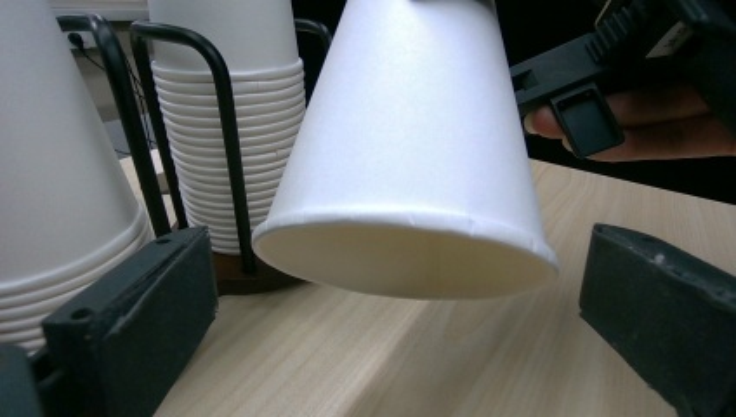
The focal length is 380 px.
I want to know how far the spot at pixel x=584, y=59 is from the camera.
153 millimeters.
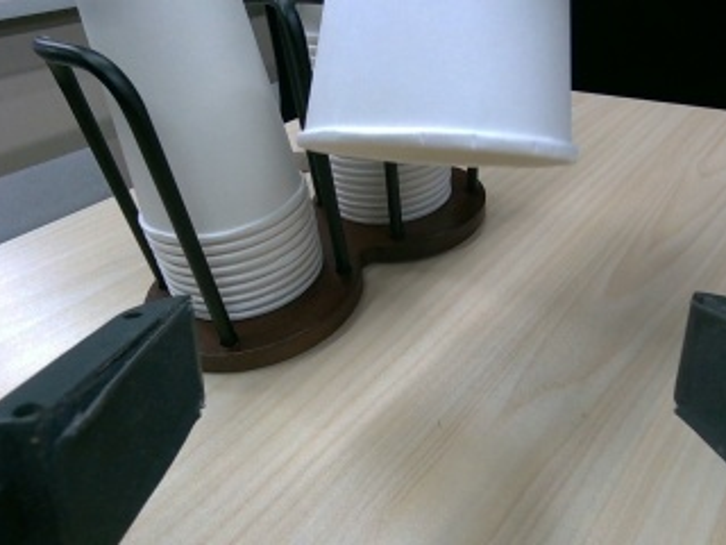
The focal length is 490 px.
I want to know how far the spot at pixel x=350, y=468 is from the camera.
169 millimeters.
